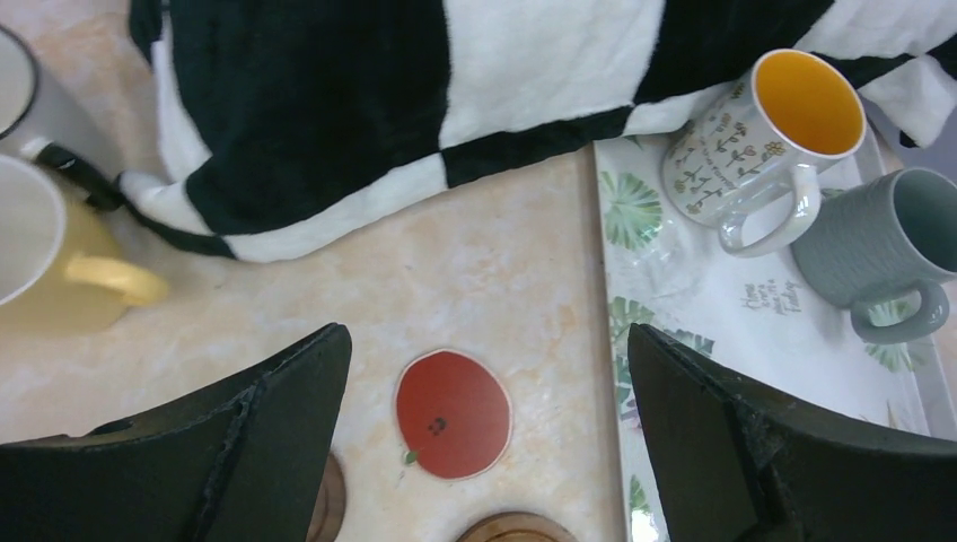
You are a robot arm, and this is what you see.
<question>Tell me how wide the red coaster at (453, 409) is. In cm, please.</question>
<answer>I'd put it at 7.7 cm.</answer>
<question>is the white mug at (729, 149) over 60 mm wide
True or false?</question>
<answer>true</answer>
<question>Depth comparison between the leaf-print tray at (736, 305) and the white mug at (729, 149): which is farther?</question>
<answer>The leaf-print tray is farther.</answer>
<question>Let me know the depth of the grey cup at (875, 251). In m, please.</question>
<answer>The depth is 0.366 m.</answer>
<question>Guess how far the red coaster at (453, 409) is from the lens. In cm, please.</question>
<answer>33.8 cm, roughly.</answer>
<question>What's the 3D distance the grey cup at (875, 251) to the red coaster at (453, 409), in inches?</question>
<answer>Close to 13.3 in.</answer>
